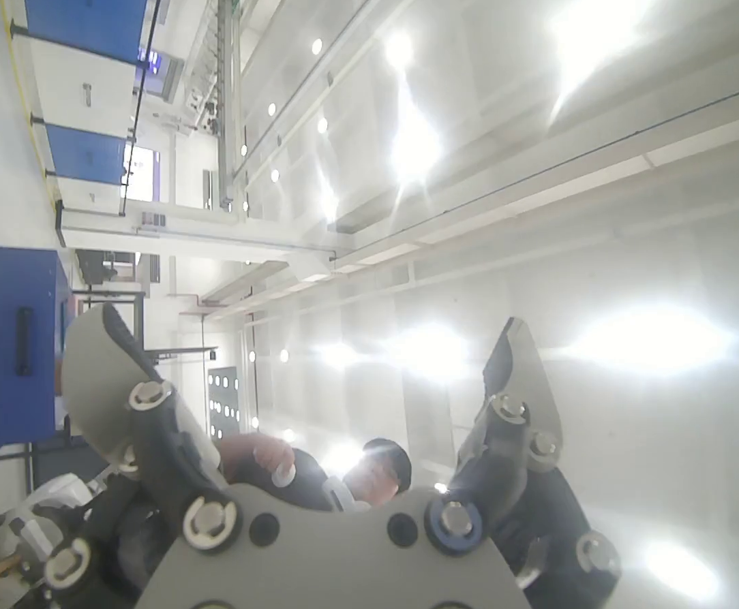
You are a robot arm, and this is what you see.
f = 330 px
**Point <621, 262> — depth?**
Approximately 598 centimeters.

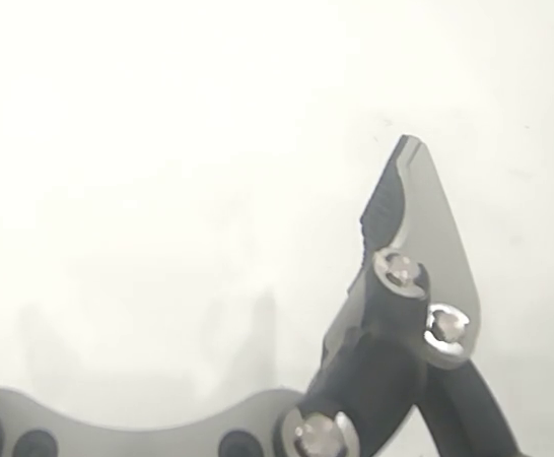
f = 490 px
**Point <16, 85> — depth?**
Approximately 33 centimeters.

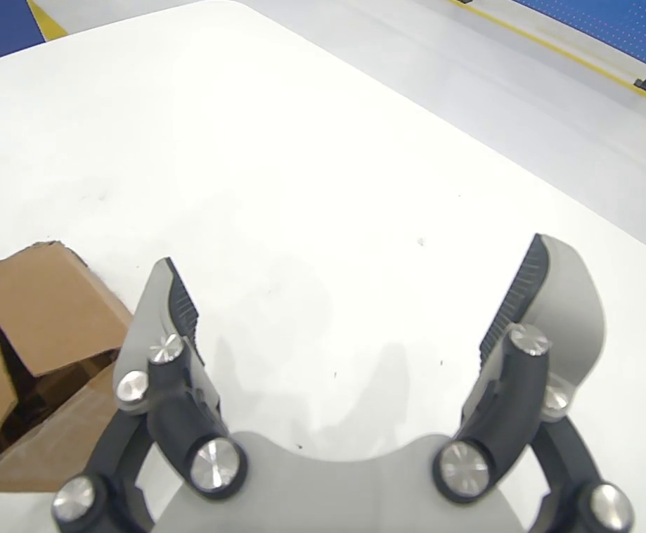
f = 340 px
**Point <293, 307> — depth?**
Approximately 26 centimeters.

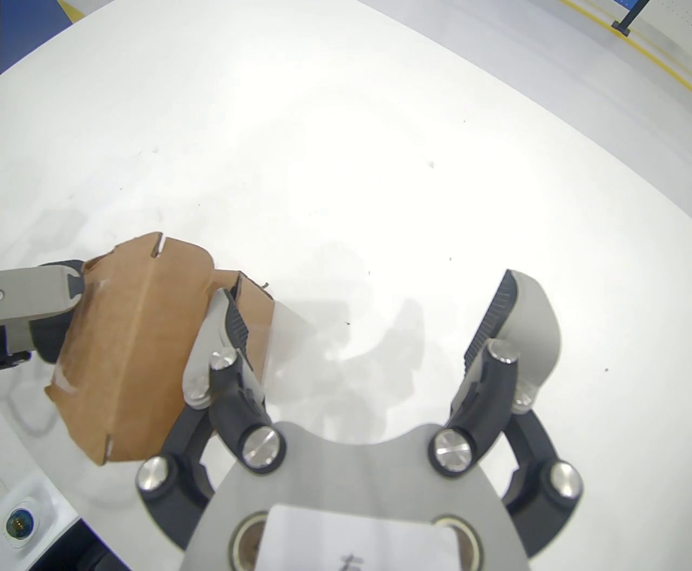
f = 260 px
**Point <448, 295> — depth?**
Approximately 23 centimeters.

